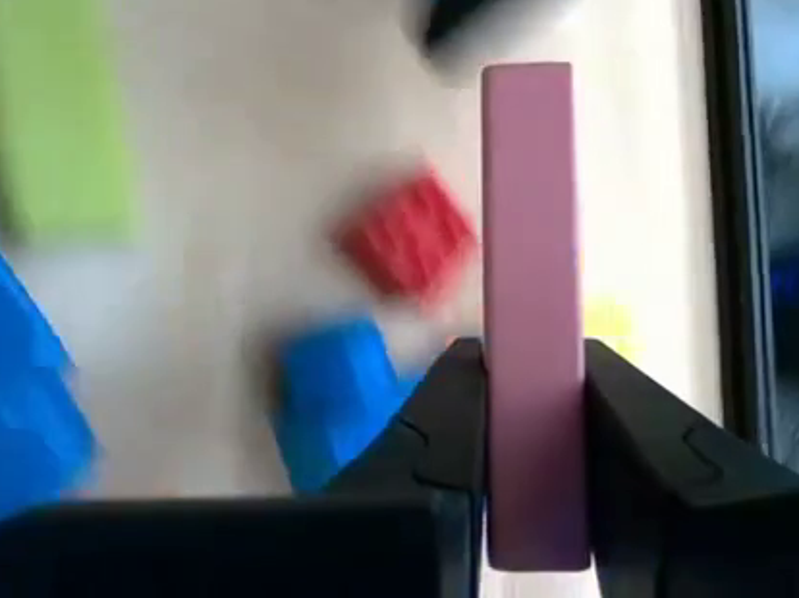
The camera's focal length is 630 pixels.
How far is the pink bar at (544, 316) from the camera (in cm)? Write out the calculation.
Real size ≈ 1.4 cm
Endpoints: (485, 318), (582, 316)
Apparent size = √((582 − 485)² + (318 − 316)²) = 97 px
Depth = focal length × real size / apparent size = 630 × 1.4 / 97 = 9.1 cm
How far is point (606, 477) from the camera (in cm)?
7.7
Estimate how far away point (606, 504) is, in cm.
7.8
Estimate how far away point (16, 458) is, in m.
0.108
